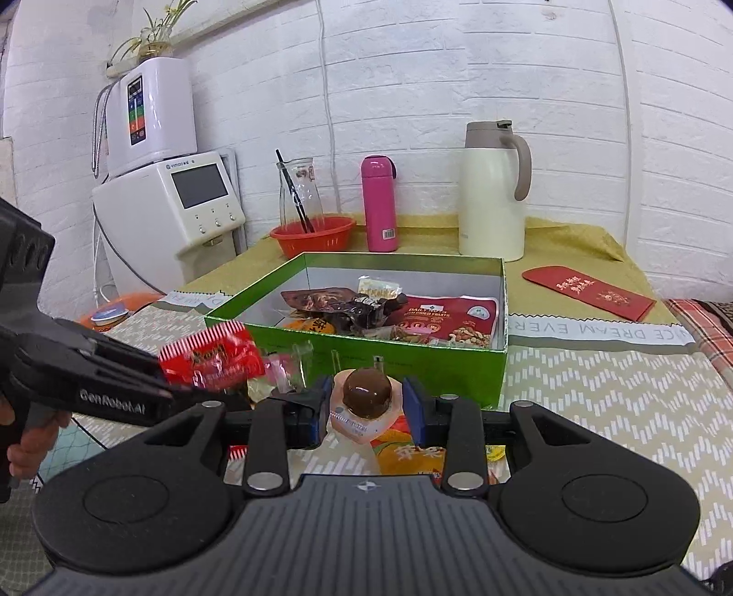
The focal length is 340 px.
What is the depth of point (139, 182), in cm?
66.3
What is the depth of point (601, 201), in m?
0.574
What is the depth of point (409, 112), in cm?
64.4
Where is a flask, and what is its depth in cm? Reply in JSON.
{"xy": [380, 204], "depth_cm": 66.2}
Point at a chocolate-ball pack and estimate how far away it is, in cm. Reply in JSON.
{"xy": [366, 396], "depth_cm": 14.0}
